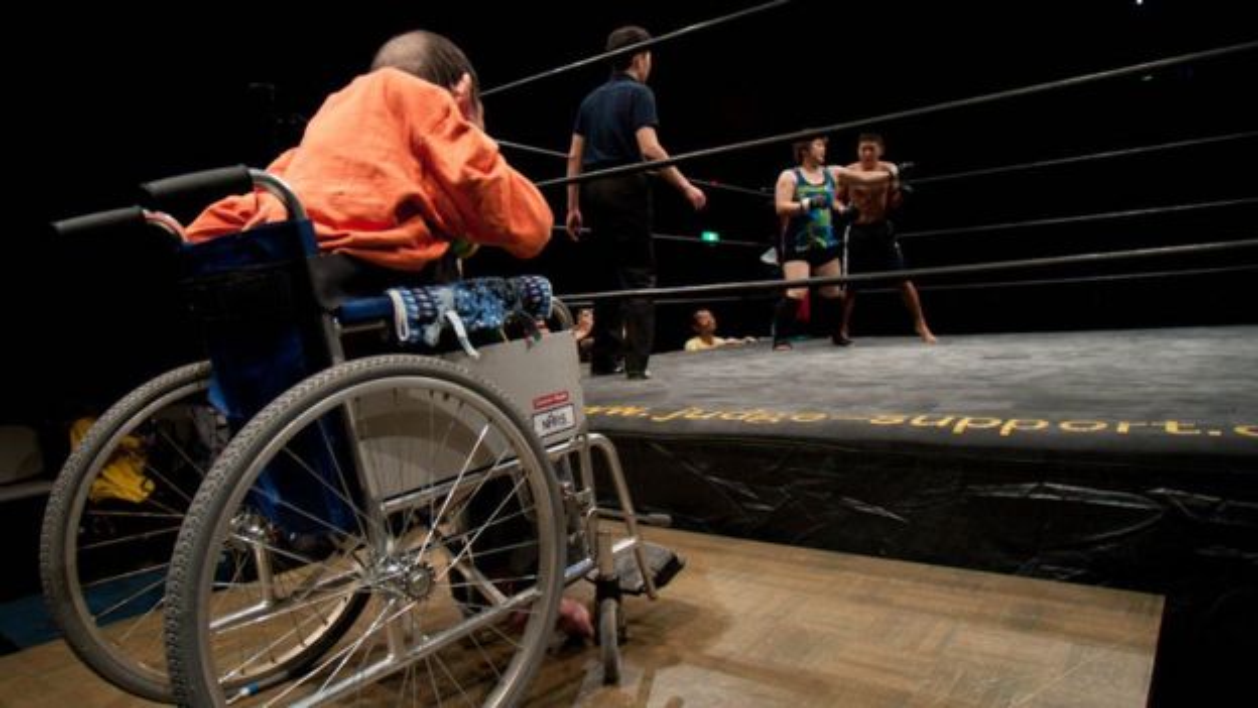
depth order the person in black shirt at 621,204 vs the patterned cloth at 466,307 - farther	The person in black shirt
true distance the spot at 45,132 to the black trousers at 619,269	237 cm
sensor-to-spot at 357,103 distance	173 cm
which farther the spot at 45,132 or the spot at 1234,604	The spot at 45,132
